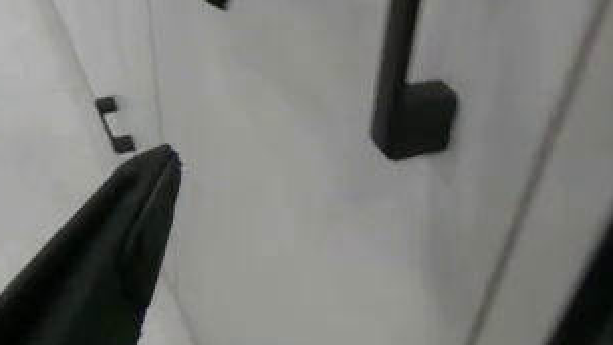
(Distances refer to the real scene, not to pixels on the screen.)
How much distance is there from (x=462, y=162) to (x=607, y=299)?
0.07m

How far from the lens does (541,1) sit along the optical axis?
0.13 meters

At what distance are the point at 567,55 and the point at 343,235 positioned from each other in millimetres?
164

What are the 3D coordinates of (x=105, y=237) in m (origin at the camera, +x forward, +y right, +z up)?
(0.095, -0.028, -0.009)

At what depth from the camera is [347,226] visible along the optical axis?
0.27 m

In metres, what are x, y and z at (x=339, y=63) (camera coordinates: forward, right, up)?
(0.244, 0.013, 0.040)

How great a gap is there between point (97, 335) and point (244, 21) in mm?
267

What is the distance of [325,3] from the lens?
243mm

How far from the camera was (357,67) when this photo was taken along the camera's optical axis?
230 mm

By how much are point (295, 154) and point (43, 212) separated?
2.385 ft

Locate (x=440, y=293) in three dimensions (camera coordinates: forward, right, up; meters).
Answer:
(0.212, 0.044, -0.040)

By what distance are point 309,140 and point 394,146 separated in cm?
11.6

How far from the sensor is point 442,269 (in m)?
0.21

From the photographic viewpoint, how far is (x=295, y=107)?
0.980 feet

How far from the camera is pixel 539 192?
150 millimetres

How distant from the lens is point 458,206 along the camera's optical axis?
187 mm

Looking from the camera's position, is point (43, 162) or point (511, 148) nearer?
point (511, 148)

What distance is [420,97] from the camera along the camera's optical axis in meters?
0.17

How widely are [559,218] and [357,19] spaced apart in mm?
106
